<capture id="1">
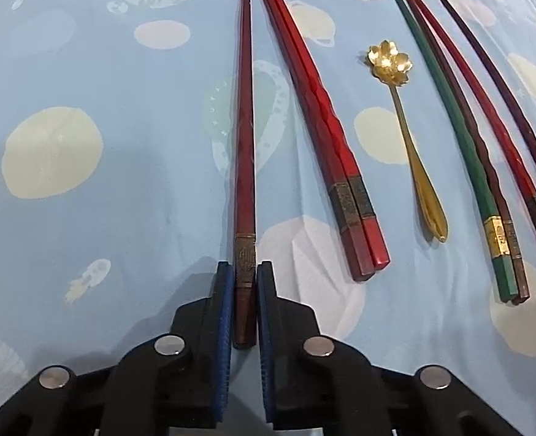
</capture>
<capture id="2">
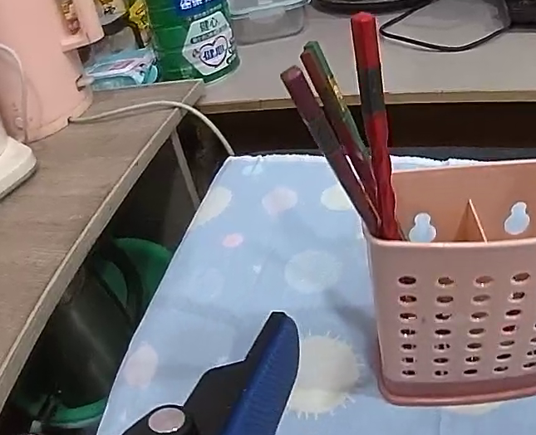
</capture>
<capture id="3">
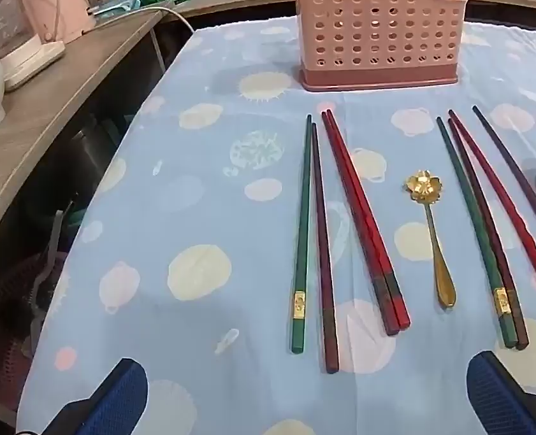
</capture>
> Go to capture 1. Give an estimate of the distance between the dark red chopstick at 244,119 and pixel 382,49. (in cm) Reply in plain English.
Approximately 9.6 cm.
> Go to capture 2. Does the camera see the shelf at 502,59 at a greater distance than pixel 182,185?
no
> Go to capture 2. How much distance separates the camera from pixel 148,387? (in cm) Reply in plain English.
Pixel 148,387 sits about 36.9 cm away.
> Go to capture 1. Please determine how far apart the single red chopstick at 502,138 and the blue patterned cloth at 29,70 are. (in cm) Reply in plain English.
Roughly 26.6 cm.
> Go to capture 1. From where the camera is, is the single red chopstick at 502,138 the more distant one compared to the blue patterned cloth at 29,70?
yes
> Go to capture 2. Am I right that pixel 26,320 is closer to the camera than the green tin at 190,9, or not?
yes
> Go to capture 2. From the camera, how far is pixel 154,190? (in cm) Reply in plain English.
Approximately 78.0 cm.
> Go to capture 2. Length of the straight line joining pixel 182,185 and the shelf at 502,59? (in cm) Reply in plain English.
About 50.2 cm, straight-line.
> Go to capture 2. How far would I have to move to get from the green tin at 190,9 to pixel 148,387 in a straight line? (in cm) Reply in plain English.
I'd say 50.9 cm.
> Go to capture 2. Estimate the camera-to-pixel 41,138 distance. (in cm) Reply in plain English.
66.4 cm or so.
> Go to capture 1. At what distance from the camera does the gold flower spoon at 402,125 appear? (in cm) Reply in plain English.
17.9 cm.
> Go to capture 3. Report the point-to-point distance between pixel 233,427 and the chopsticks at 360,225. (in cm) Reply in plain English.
I'd say 16.1 cm.
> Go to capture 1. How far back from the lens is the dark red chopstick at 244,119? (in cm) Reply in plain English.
I'd say 16.1 cm.
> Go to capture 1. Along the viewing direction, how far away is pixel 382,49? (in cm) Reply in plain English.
Roughly 19.1 cm from the viewpoint.
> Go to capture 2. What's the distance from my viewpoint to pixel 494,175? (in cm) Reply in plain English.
Depth: 26.6 cm.
